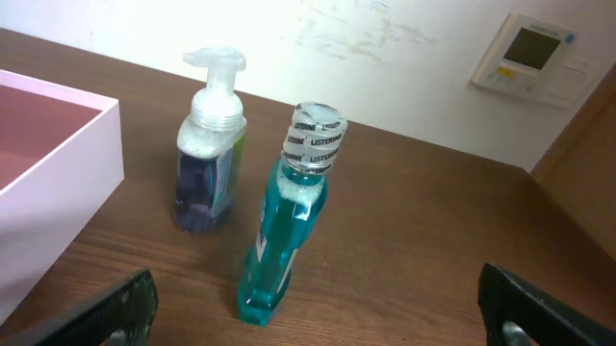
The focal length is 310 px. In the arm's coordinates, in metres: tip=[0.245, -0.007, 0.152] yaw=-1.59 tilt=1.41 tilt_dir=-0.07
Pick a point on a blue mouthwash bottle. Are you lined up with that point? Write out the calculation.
Blue mouthwash bottle: at (295, 190)
Spot straight below the gripper: below the image
Error right in the image: about 0.002 m
Error up in the image: about 0.088 m
Image right, in the arm's axes = (cos(yaw), sin(yaw)) = (cos(-1.59), sin(-1.59)) = (-0.019, -1.000)
Image up, in the arm's axes = (-sin(yaw), cos(yaw)) = (1.000, -0.019)
Move = error right * image right + error up * image up = 0.002 * (-0.019, -1.000) + 0.088 * (1.000, -0.019) = (0.088, -0.004) m
Goal = tip + move = (0.245, -0.007) + (0.088, -0.004) = (0.333, -0.011) m
Length of the move = sqrt(0.088^2 + (-0.004)^2) = 0.088 m
Lined up (within 0.02 m)? 0.088 >= 0.02, so no
